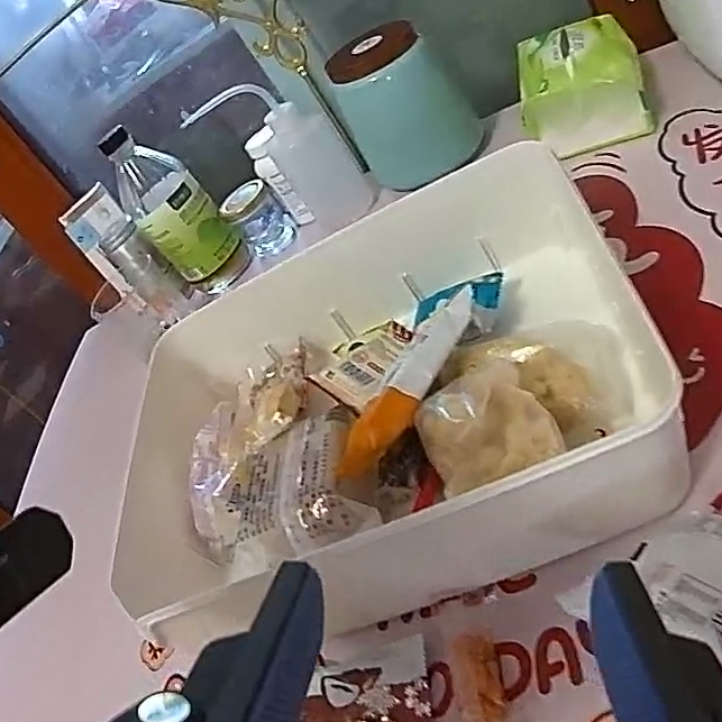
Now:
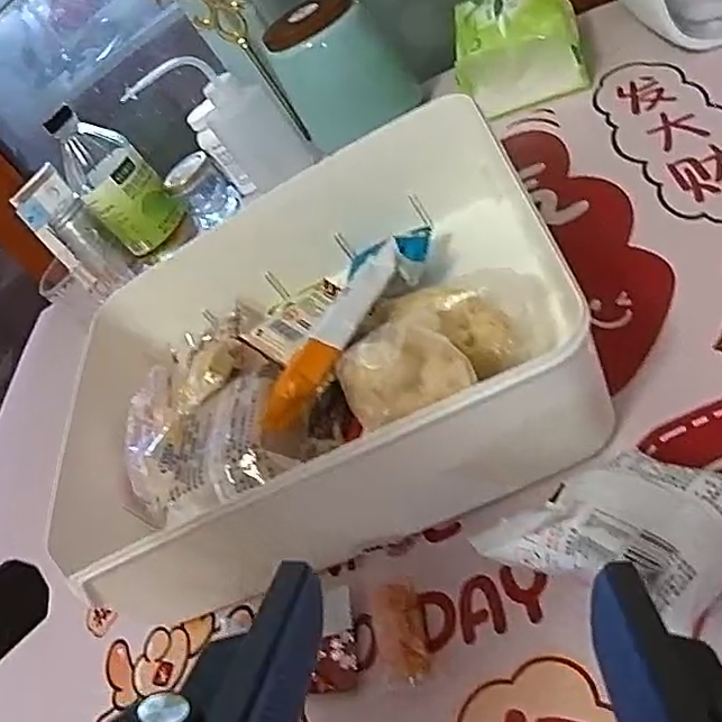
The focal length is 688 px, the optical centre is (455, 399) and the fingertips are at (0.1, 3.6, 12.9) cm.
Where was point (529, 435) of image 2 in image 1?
[611, 494]
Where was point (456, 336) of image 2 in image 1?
[535, 389]
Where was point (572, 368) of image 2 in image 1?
[661, 436]
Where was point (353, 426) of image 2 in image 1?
[430, 475]
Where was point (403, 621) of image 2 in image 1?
[481, 671]
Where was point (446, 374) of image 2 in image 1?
[531, 432]
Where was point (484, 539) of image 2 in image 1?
[570, 597]
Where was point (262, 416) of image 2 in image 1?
[336, 461]
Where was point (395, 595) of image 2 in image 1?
[473, 645]
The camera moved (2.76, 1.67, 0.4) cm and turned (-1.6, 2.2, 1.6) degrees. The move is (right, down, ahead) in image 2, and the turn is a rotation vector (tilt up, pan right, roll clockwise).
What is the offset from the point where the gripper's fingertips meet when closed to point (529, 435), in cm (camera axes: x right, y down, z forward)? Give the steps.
Same point in image 1: (611, 494)
Lens distortion: too large to triangulate
Depth ≈ 29.3 cm
Right of the camera = (x - centre x) · depth / focal length = (529 - 455) · 29.3 / 688 = 3.2 cm
Down from the camera = (y - centre y) · depth / focal length = (435 - 399) · 29.3 / 688 = 1.5 cm
From the fingertips = (right, down, depth) - fingertips = (3.2, 1.5, 29.3) - (0.1, 3.6, 12.9) = (3.1, -2.1, 16.4) cm
Between the fingers? no
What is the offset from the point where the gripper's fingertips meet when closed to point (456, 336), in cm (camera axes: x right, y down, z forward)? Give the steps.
Same point in image 1: (535, 389)
Lens distortion: small
Corrected for the turn = (535, 389) rotated by (1.6, -2.2, -1.6) degrees = (508, 368)
Parallax in x = 508 - 456 = 52 px
Pixels from centre = 508 - 455 = 53 px
Depth = (focal length · move right - pixels from centre · move ahead) / parallax = (688 · 2.76 - 53 · 0.4) / 52 = (1898.88 - 21.2) / 52 = 1877.68 / 52 = 36.1 cm
Right of the camera = (x - centre x) · depth / focal length = (456 - 455) · 36.1 / 688 = 0.1 cm
Down from the camera = (y - centre y) · depth / focal length = (336 - 399) · 36.1 / 688 = -3.3 cm
From the fingertips = (right, down, depth) - fingertips = (0.1, -3.3, 36.1) - (0.1, 3.6, 12.9) = (0.0, -6.9, 23.2) cm
Between the fingers? no
